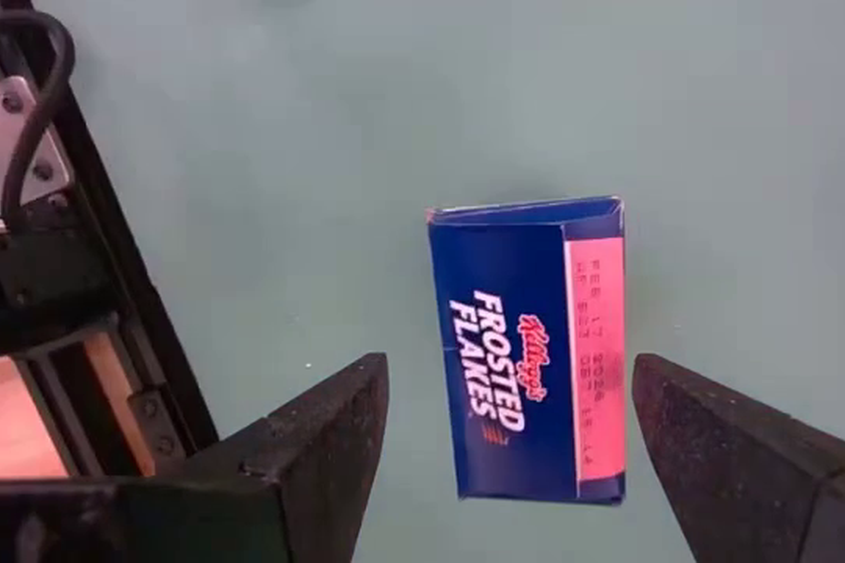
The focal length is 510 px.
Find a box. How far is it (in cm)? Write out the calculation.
Position in the image: (529, 257)
Opposite edges: (524, 204), (539, 499)
Span in pixels = √((539 - 524)² + (499 - 204)²) = 295 px
Actual span ≈ 6.7 cm
Depth = focal length × actual span / span in pixels = 510 × 6.7 / 295 = 11.6 cm
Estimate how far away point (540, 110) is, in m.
0.214
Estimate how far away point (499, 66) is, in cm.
21.2
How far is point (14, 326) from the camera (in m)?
0.198
